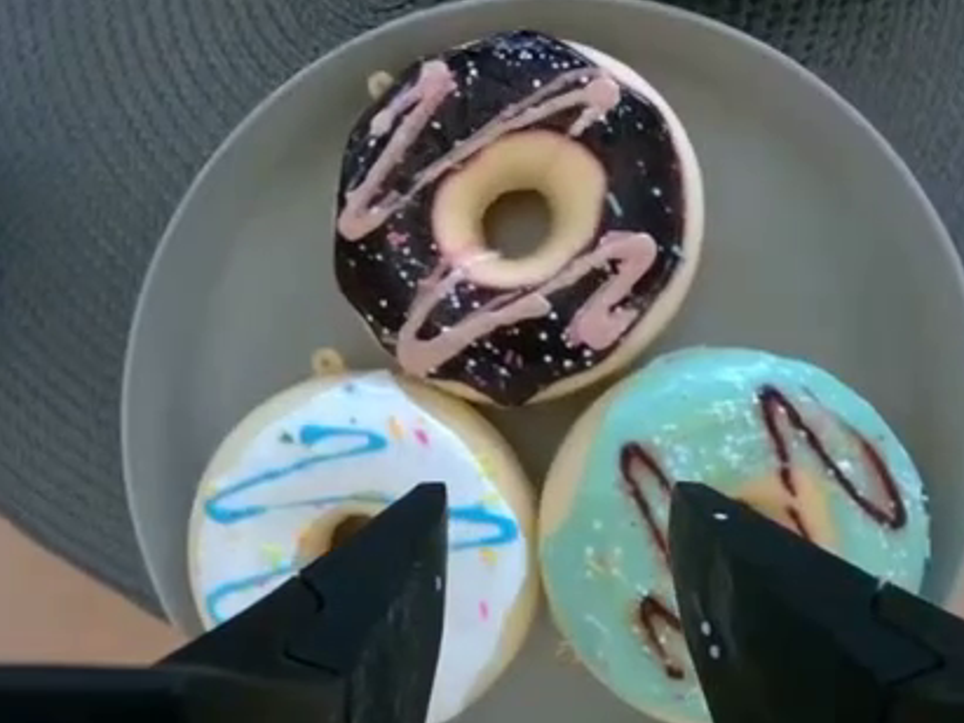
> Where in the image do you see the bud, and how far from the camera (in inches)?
not in this picture
